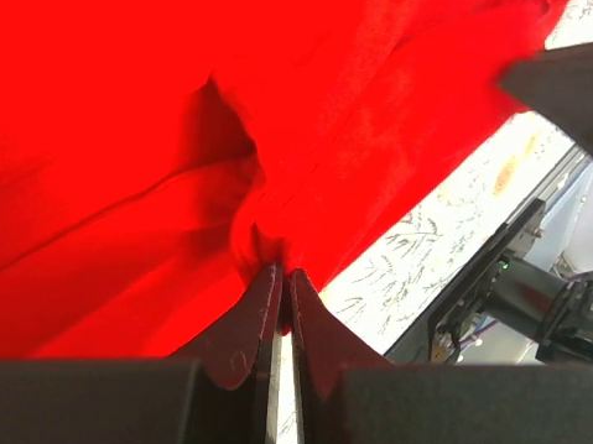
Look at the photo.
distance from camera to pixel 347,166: 0.193 meters.
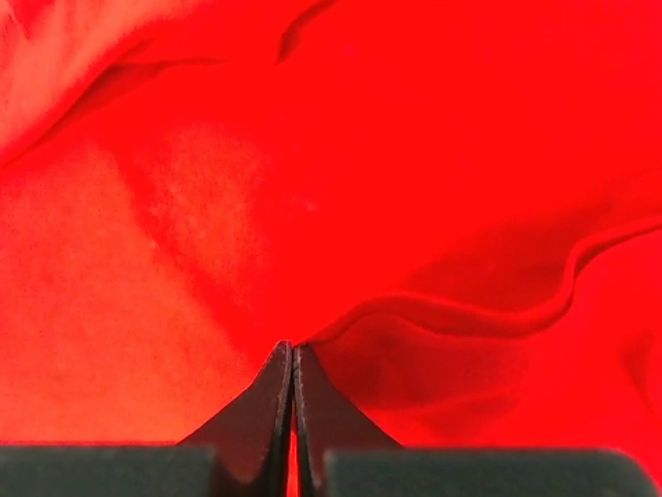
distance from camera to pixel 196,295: 0.203 meters.
